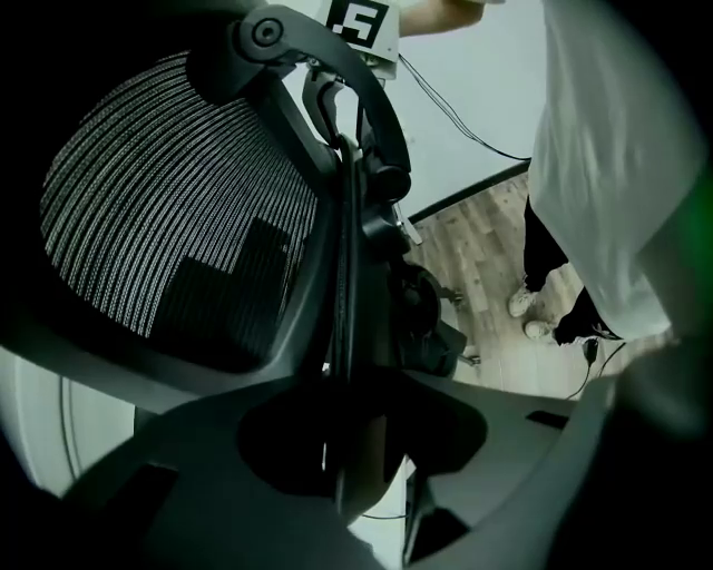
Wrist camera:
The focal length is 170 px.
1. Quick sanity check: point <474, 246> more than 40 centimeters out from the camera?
Yes.
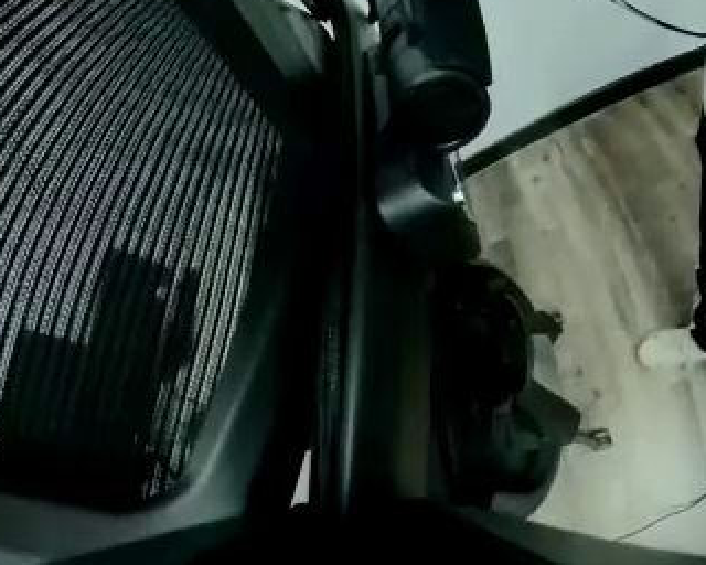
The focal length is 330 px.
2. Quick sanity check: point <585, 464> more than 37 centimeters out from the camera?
Yes.
